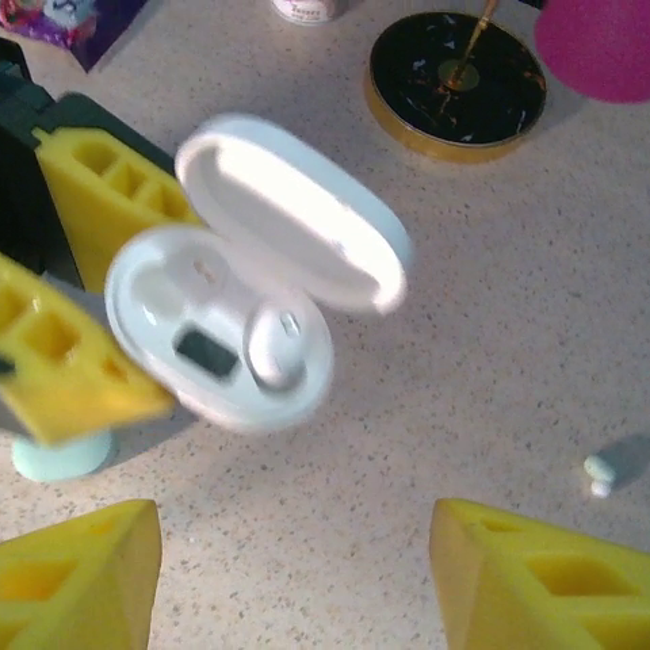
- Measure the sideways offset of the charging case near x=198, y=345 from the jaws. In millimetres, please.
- Left by 22 millimetres.
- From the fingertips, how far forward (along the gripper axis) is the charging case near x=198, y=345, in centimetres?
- 3.9 centimetres.
